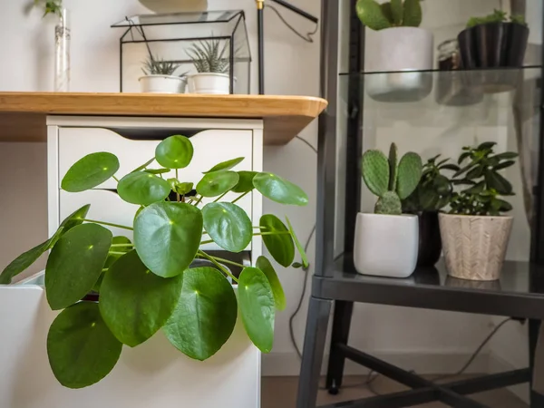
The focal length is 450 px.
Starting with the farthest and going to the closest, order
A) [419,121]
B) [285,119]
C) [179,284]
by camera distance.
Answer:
[419,121]
[285,119]
[179,284]

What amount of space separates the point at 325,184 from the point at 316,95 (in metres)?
0.51

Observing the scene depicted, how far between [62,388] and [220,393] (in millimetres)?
248

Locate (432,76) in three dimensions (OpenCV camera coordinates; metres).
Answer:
(0.39, -0.31, 1.09)

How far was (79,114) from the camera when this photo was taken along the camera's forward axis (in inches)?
33.4

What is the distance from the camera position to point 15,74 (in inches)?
52.2

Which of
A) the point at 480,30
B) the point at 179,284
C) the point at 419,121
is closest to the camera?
the point at 179,284

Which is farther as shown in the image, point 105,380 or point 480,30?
point 480,30

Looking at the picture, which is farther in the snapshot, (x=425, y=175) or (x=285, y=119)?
(x=425, y=175)

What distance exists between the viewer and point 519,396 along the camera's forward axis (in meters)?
1.22

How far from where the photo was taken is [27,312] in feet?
2.28

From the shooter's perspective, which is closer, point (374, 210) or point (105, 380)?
point (105, 380)

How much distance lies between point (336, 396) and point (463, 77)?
0.90 meters

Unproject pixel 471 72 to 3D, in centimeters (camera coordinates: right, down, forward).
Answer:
(47, -31, 107)

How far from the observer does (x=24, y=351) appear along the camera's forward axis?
0.70 m

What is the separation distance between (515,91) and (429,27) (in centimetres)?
27

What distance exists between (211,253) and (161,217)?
0.39m

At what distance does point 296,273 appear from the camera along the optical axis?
140 cm

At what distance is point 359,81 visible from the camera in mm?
1069

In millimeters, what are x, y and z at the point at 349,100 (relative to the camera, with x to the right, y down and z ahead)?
(187, -250, 1083)

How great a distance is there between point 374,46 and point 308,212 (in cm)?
53

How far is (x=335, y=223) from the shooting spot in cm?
100

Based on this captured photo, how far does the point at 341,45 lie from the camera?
985mm
